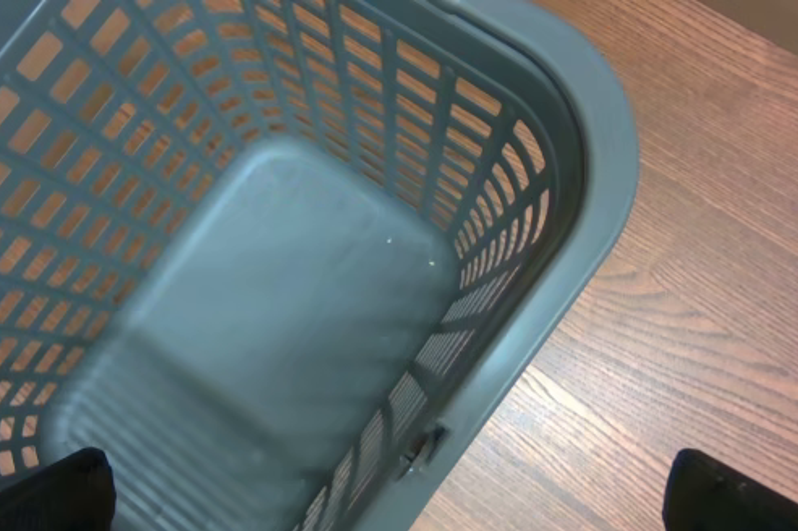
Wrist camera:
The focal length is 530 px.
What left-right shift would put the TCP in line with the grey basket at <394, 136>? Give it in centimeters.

Right 1.0 centimetres.

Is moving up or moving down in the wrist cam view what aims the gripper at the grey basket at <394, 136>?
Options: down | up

up

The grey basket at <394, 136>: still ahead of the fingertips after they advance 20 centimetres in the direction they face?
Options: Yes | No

Yes

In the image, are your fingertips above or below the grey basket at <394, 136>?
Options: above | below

below

